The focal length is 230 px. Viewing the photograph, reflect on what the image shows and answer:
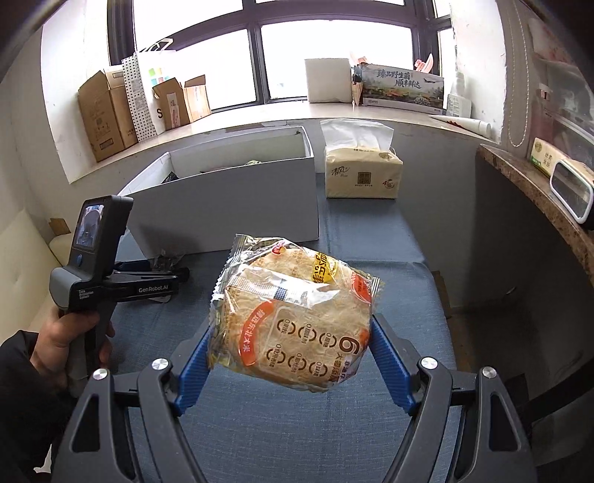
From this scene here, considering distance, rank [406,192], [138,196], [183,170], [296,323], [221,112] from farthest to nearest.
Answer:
[221,112], [406,192], [183,170], [138,196], [296,323]

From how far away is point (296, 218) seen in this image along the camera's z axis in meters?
0.29

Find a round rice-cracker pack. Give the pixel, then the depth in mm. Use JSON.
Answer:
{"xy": [297, 320], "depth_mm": 101}

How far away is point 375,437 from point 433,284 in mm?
191

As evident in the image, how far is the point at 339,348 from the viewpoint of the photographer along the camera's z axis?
3.78 inches

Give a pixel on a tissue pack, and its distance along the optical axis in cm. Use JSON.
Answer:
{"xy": [362, 167], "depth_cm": 35.1}

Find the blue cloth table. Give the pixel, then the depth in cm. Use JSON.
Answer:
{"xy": [371, 427], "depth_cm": 14.1}

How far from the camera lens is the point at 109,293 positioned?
158mm

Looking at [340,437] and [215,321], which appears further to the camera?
[340,437]

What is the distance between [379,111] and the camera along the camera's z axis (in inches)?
19.94

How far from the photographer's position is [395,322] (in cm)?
21.2

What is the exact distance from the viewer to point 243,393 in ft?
0.58

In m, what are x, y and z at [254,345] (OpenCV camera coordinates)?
(-0.017, 0.039, 0.094)

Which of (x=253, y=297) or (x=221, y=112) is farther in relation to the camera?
(x=221, y=112)

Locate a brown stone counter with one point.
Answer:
(538, 193)

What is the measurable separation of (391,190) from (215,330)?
0.38 metres

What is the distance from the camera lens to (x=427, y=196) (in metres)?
0.49

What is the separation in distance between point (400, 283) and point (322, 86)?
0.74 metres

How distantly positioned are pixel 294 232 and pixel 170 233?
0.586 ft

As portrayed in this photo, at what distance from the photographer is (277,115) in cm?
48.5

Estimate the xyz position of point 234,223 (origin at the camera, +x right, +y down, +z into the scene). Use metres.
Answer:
(-0.076, -0.045, 0.291)
